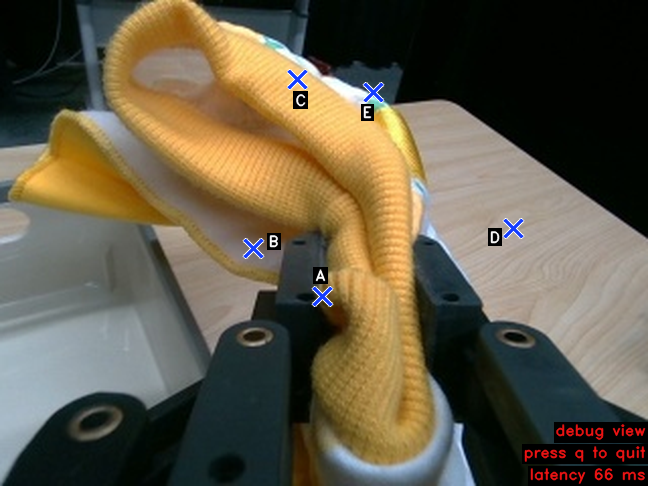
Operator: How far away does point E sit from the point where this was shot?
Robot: 220.4 centimetres
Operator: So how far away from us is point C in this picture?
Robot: 11.1 centimetres
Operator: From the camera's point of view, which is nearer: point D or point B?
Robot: point B
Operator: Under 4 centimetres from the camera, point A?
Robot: no
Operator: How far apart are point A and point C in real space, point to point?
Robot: 6.0 centimetres
